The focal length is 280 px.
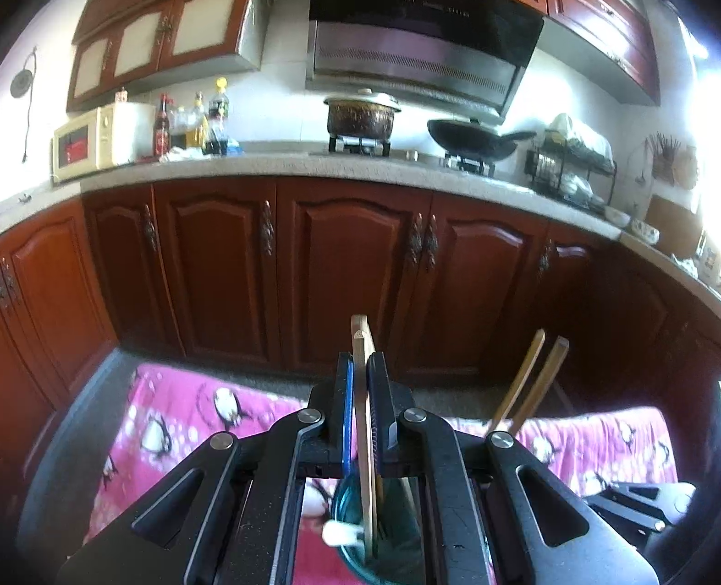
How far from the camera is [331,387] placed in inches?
3.93

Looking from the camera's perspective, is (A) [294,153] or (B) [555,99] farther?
(B) [555,99]

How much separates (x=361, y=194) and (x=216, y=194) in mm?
389

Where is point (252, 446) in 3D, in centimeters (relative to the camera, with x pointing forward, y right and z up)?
(7.0, -3.2, -4.6)

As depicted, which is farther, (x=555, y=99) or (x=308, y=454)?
(x=555, y=99)

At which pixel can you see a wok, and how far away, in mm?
(472,138), 746 mm

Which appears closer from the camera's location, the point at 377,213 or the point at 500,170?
the point at 377,213

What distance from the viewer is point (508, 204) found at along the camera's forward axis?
674mm

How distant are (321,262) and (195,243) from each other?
0.388m

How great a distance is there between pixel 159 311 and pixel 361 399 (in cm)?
98.9

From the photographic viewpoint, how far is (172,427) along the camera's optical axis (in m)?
0.242

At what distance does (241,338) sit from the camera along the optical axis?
0.872 m

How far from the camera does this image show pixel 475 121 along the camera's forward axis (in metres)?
0.790

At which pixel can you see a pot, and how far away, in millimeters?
(362, 117), 720 millimeters

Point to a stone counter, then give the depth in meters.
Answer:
(316, 167), 0.629 meters

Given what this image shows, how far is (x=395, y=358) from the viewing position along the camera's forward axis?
921 mm

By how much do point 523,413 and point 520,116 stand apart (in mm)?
1378

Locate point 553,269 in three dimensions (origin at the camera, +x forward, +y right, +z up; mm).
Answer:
(789, 650, 79)

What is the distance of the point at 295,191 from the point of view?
66.5 cm

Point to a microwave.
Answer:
(91, 142)

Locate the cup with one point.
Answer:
(349,513)

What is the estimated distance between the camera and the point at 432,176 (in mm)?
643
